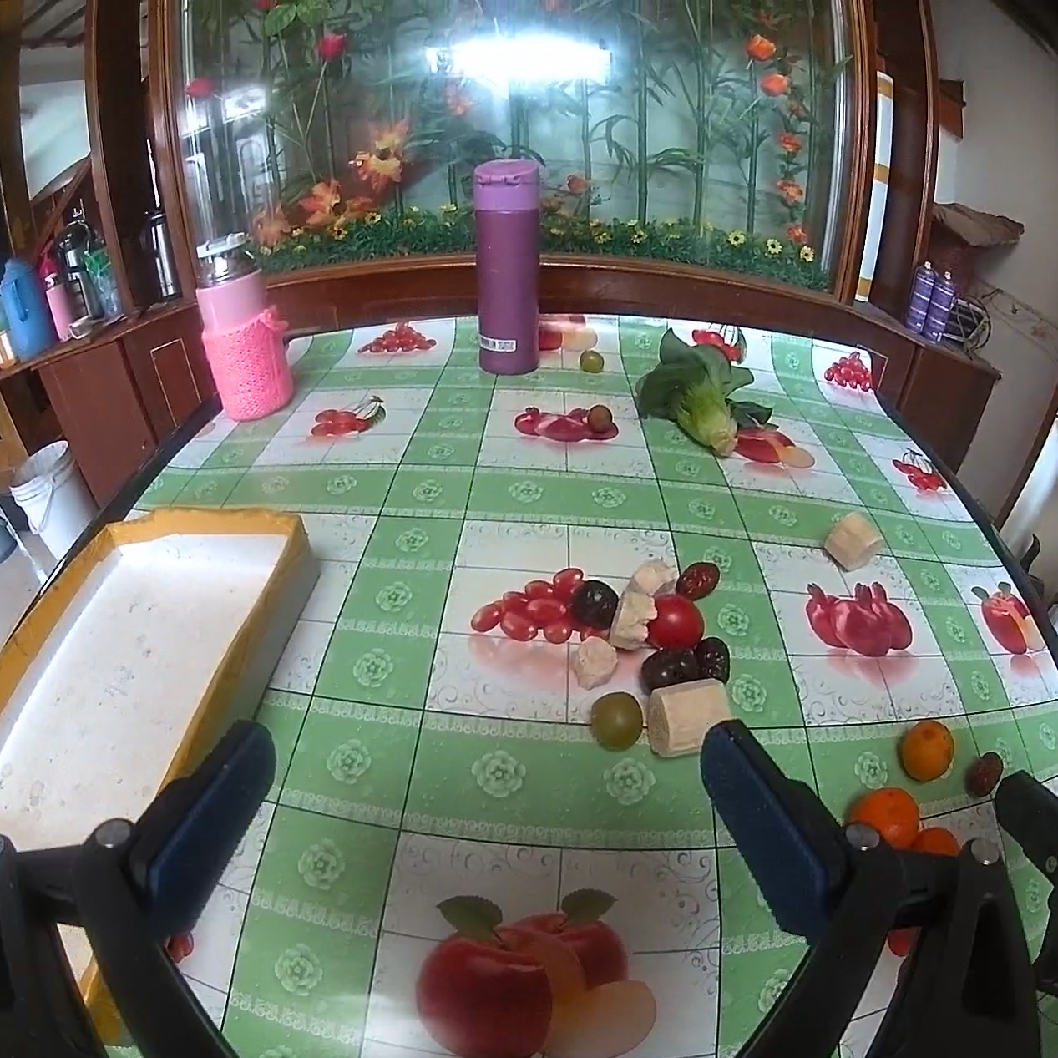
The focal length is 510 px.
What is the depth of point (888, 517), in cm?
33.5
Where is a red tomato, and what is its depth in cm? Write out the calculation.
Position in the image: (677, 627)
Endpoints: (674, 648), (676, 593)
Span in pixels = √((676 - 674)² + (648 - 593)²) = 55 px
Real span ≈ 2.7 cm
Distance = focal length × real span / span in pixels = 510 × 2.7 / 55 = 25.0 cm
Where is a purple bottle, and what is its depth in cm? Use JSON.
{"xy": [505, 182], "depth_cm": 35.7}
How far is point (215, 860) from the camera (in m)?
0.07
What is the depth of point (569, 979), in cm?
14.7
